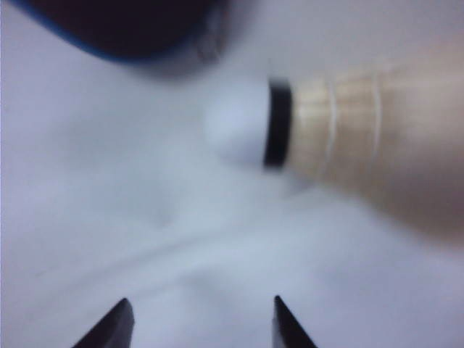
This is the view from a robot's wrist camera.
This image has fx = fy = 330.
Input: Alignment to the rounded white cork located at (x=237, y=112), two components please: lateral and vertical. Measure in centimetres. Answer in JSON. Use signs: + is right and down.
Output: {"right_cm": 0.8, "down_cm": -4.0}
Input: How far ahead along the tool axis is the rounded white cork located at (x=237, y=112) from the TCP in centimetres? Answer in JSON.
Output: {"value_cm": 4.6}
